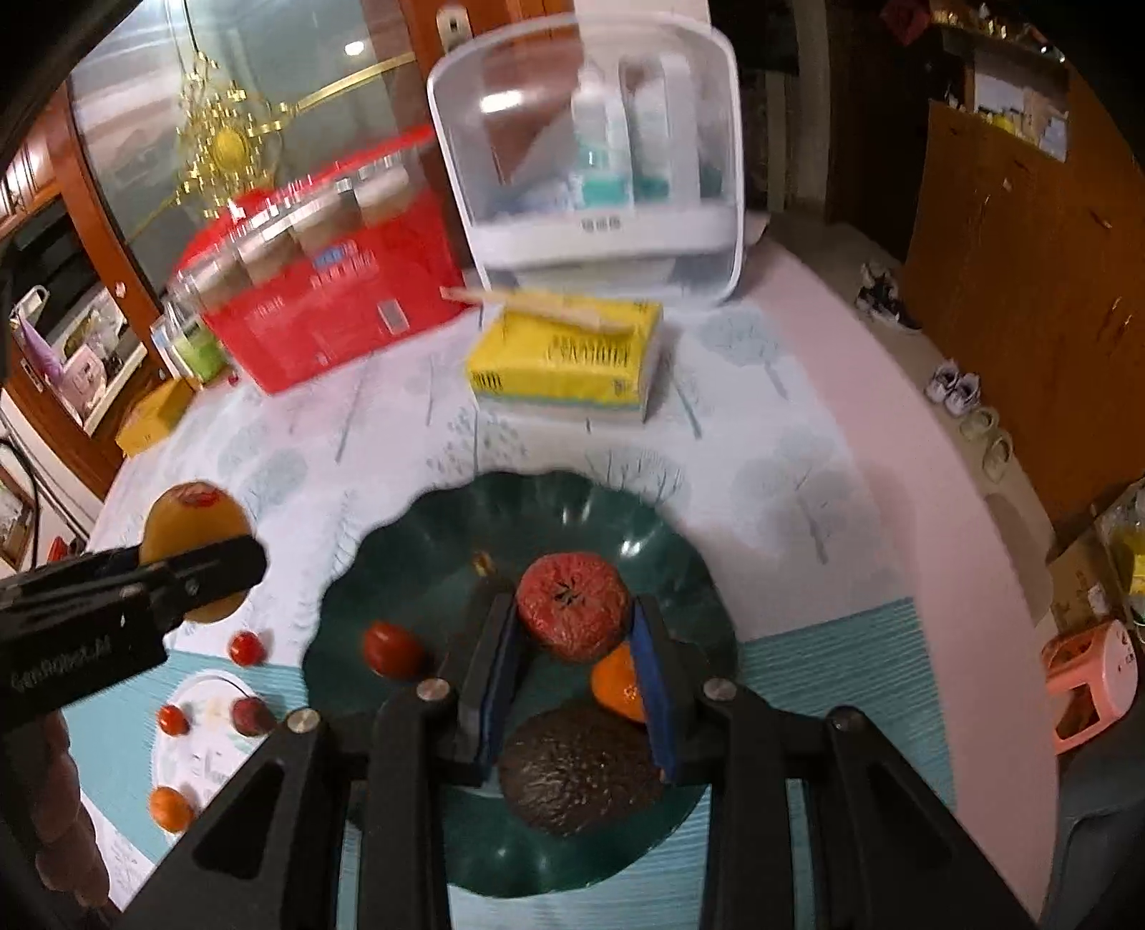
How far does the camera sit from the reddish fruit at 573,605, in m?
0.108 m.
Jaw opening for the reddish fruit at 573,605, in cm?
3.2 cm.
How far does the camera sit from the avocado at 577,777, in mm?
137 mm.
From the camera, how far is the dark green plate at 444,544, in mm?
261 mm.
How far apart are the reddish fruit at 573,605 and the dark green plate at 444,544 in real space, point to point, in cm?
17.2 cm.
